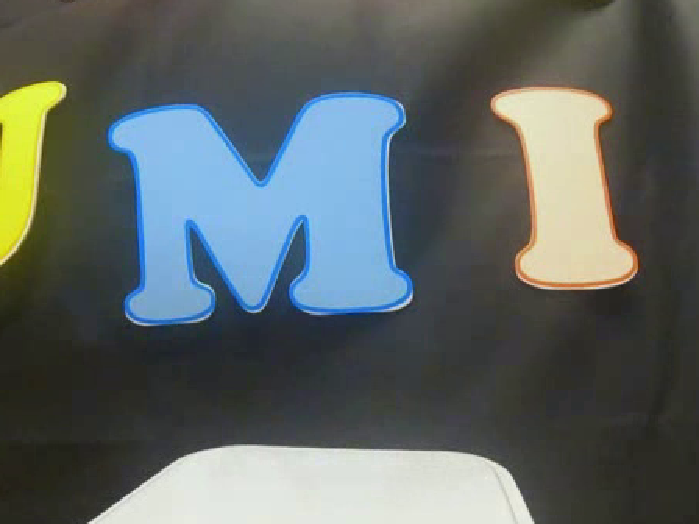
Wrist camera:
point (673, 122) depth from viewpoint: 58 cm
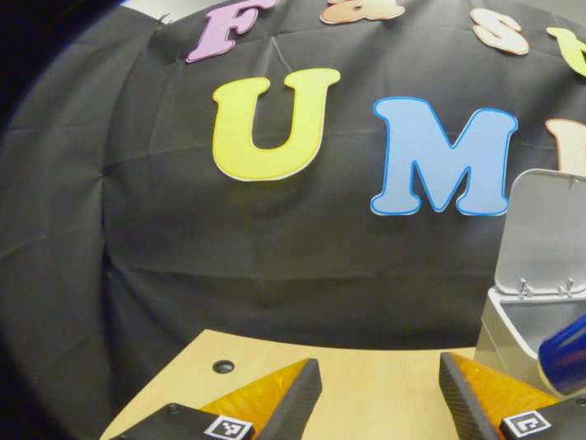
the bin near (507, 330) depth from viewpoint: 21 cm
